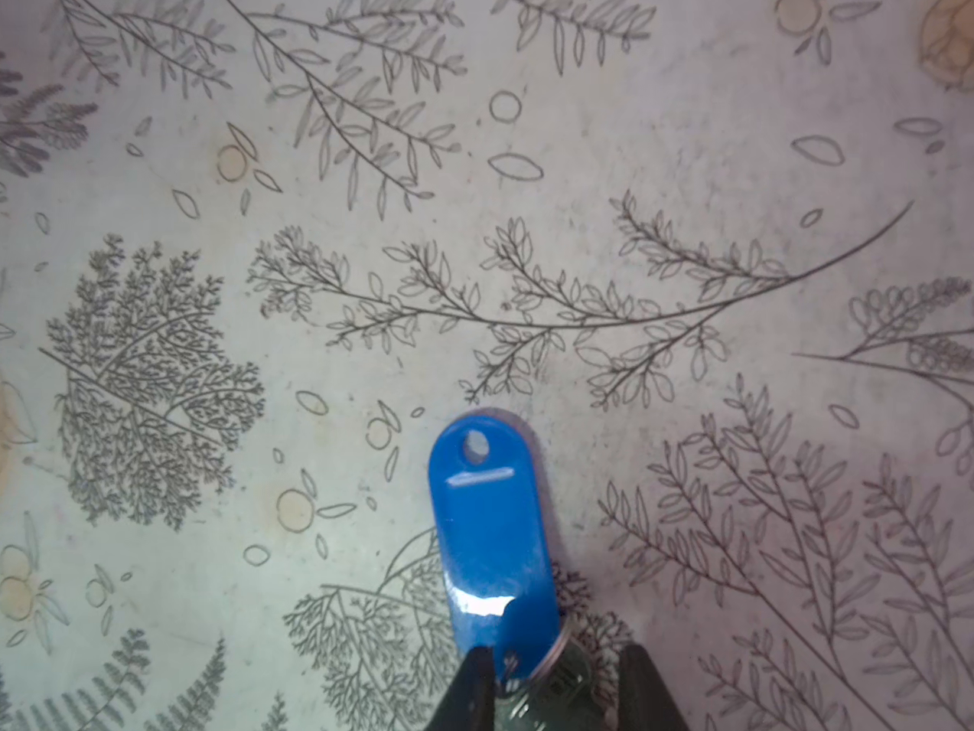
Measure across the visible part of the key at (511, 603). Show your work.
Actual span: about 2.2 cm
Edges: (452, 620), (554, 591)
Apparent span = sqrt((554 - 452)^2 + (620 - 591)^2) = 106 px
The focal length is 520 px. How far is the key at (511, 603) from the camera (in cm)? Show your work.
Distance from the camera = focal length * actual span / apparent span = 520 * 2.2 / 106 = 10.8 cm
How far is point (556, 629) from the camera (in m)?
0.100
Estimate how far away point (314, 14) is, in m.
0.109
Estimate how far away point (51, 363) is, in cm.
12.3
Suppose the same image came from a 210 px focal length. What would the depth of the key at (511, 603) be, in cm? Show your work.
Distance from the camera = focal length * actual span / apparent span = 210 * 2.2 / 106 = 4.4 cm
